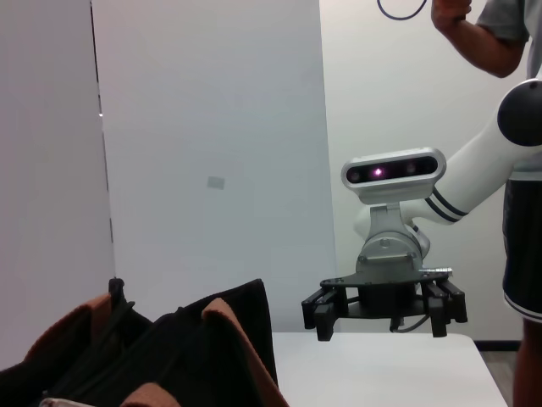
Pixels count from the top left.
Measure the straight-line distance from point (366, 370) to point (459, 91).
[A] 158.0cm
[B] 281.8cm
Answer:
A
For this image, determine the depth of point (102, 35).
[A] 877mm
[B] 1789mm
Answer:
A
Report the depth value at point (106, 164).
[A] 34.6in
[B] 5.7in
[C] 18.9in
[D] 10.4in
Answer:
A
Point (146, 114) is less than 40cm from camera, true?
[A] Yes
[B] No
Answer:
B
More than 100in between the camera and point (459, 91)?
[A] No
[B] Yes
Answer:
A
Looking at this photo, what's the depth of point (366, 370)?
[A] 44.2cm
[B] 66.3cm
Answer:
B
